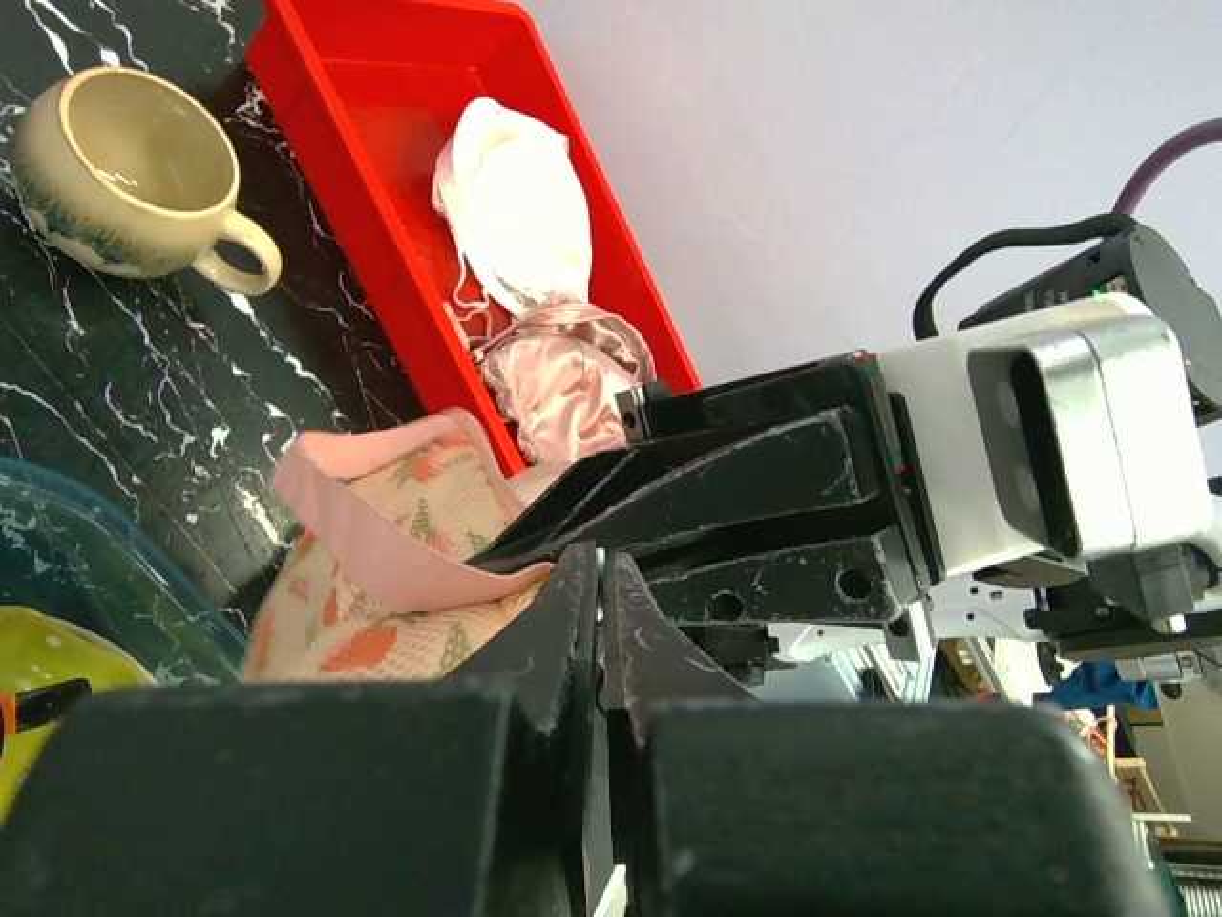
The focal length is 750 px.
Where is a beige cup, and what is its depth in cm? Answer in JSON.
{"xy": [90, 190], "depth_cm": 36.3}
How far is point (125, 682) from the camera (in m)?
0.362
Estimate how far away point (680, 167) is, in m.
0.773
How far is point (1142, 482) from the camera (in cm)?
13.3
